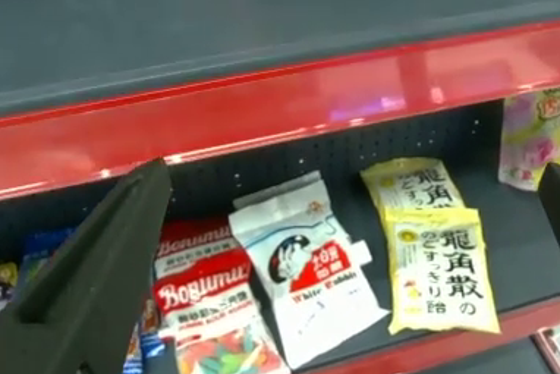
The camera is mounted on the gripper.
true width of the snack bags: 5 in
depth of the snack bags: 25 in
